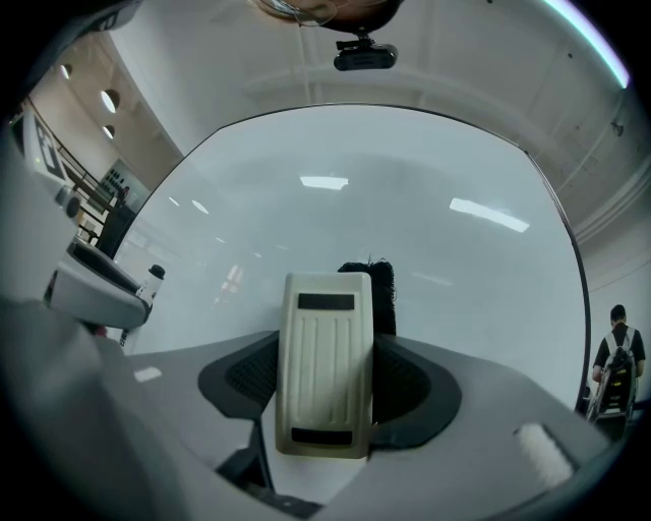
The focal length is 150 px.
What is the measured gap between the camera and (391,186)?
0.184m

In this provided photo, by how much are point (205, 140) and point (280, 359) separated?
96.0 cm

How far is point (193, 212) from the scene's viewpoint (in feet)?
0.878

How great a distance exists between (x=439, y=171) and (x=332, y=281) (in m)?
0.244

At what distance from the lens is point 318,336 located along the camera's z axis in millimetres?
75

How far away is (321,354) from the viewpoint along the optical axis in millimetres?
72

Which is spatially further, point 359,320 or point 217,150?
point 217,150

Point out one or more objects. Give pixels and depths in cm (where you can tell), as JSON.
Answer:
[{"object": "person", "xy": [638, 347]}, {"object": "cream eraser", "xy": [323, 361], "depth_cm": 7.1}]

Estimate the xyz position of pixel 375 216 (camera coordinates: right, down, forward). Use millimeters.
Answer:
(57, -50, 170)

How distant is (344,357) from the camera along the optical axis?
0.070 m

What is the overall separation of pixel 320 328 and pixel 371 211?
14.6 centimetres

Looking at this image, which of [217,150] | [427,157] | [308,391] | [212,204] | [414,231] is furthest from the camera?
[217,150]

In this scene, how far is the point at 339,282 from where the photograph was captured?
8.6 cm

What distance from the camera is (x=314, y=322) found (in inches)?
3.10

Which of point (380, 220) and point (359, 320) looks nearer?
point (359, 320)

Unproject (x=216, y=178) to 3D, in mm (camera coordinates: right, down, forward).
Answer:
(-271, -198, 304)

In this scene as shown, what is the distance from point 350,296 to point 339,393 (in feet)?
0.173

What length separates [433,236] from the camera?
0.145 meters
